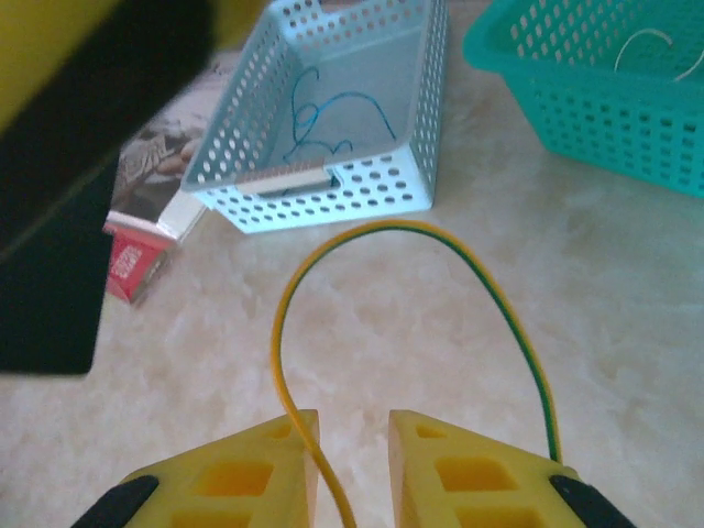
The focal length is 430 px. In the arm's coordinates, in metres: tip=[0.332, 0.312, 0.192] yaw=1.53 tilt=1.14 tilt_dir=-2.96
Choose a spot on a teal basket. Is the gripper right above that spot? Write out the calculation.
Teal basket: pixel (631, 120)
Going straight down, the gripper lands at: (496, 521)
Offset right in the image: about 0.120 m
Offset up in the image: about 0.176 m
Image right, in the arm's axes = (cos(yaw), sin(yaw)) = (cos(1.53), sin(1.53)) = (0.041, 0.999)
Image up, in the arm's axes = (-sin(yaw), cos(yaw)) = (-0.999, 0.041)
Move = offset right * image right + offset up * image up = 0.120 * (0.041, 0.999) + 0.176 * (-0.999, 0.041) = (-0.171, 0.127) m
New position = tip + move = (0.332, 0.312) + (-0.171, 0.127) = (0.161, 0.439) m
Distance to move = sqrt((-0.171)^2 + 0.127^2) = 0.213 m
Lined up (within 0.02 m)? 0.213 >= 0.02, so no
